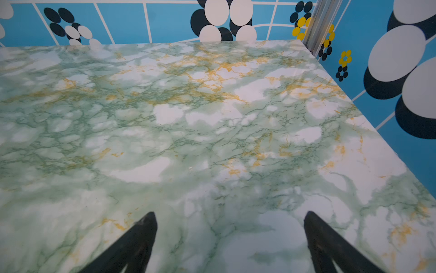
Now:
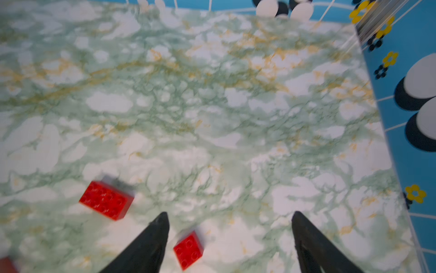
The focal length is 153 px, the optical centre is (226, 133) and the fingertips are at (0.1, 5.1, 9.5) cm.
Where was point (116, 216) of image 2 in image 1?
out of view
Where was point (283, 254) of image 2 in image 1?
out of view
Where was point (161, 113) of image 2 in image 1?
[46, 147]
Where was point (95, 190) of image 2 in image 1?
out of view
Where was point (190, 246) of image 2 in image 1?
out of view
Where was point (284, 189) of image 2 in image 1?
[246, 241]
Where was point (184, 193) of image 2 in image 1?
out of view
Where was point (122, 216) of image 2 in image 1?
out of view
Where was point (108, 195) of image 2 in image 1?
out of view
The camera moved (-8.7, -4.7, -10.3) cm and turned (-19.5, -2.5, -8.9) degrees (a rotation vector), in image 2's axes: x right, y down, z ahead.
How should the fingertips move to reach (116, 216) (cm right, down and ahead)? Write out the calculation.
Same point in image 1: out of view, so can't triangulate
Depth by eye ≈ 22.3 cm
Right of the camera ≈ -16.2 cm
Down from the camera ≈ 11.4 cm
From the fingertips = (right, down, depth) - fingertips = (-16.2, 11.4, 22.3) - (0.1, 5.1, 9.5) = (-16.3, 6.3, 12.8) cm
If I closed now, would that point be between the fingertips? no
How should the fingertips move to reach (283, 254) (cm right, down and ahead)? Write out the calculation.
Same point in image 1: out of view, so can't triangulate
Depth by eye ≈ 23.9 cm
Right of the camera ≈ 9.0 cm
Down from the camera ≈ 17.7 cm
From the fingertips = (right, down, depth) - fingertips = (9.0, 17.7, 23.9) - (0.1, 5.1, 9.5) = (8.9, 12.6, 14.4) cm
If I closed now, would that point be between the fingertips? no
